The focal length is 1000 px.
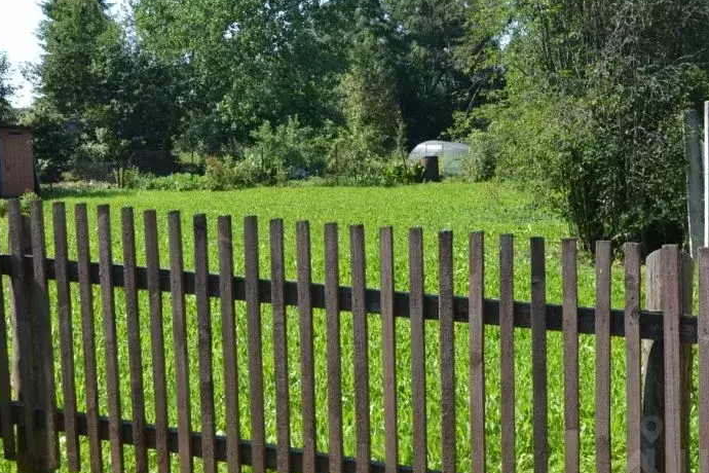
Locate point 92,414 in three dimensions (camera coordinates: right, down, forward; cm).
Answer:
(-124, 85, 485)

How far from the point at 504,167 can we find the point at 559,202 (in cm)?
103

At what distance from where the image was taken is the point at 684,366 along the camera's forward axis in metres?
3.49

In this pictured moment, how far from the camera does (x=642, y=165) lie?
12.0m

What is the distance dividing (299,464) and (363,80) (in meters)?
49.0

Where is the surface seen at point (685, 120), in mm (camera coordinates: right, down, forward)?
(3754, -1310, 11083)

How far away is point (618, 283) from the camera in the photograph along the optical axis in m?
10.5

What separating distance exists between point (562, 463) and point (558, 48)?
349 inches

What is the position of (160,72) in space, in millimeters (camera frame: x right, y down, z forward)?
(-7915, -6719, 41387)

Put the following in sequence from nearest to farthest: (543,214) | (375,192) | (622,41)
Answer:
(622,41) < (543,214) < (375,192)

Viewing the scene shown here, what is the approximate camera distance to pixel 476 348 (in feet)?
12.6

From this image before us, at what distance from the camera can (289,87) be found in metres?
43.9

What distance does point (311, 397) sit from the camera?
14.2 ft

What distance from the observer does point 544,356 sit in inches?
147

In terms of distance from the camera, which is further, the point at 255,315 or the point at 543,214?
the point at 543,214

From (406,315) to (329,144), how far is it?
30.2 m

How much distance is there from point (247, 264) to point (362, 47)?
50476 mm

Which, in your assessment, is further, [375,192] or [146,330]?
[375,192]

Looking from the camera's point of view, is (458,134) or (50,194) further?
(50,194)

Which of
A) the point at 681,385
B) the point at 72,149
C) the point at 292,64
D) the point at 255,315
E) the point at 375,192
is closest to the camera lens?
the point at 681,385

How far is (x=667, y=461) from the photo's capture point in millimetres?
3609

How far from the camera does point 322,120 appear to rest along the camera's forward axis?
143 ft

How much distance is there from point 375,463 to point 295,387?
3234 mm
